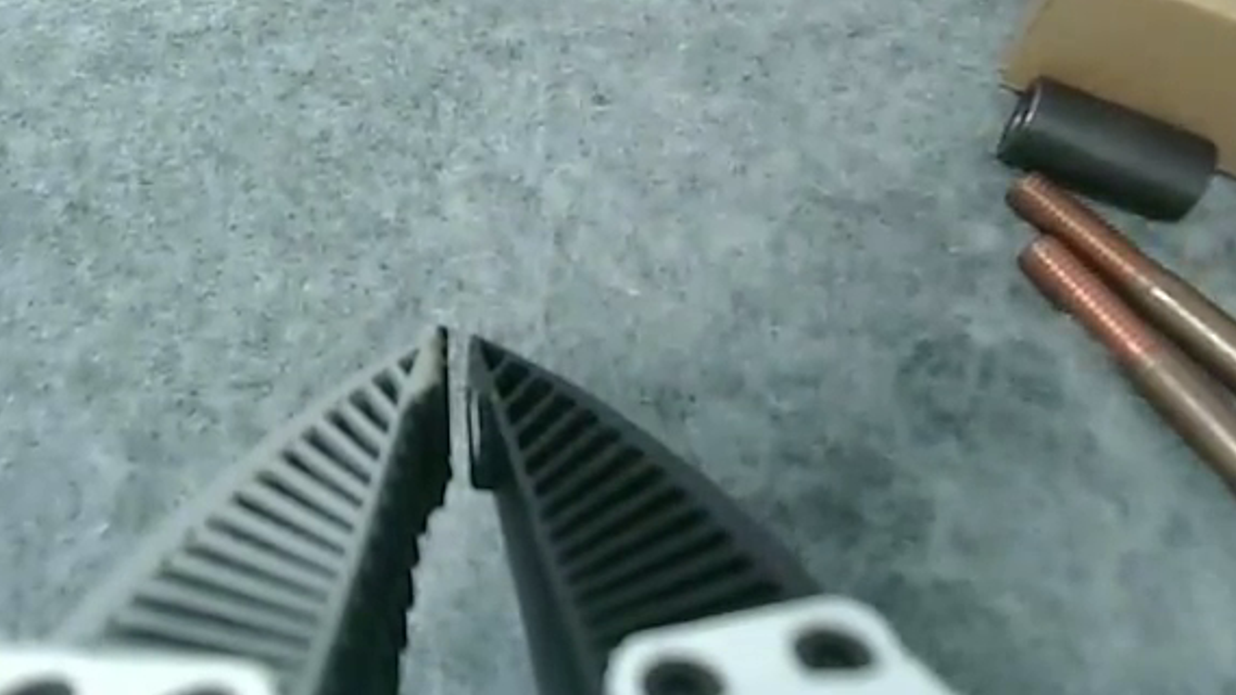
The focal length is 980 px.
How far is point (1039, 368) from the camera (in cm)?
17.7
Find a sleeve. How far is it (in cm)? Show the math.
Pixel: (1108, 144)
Endpoints: (1090, 197), (1126, 106)
Span in the image = √((1126 − 1090)² + (197 − 106)²) = 98 px
Physical span ≈ 1.8 cm
Depth = focal length × physical span ÷ span in the image = 980 × 1.8 ÷ 98 = 18.0 cm
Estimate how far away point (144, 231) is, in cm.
20.9
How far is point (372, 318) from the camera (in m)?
0.190
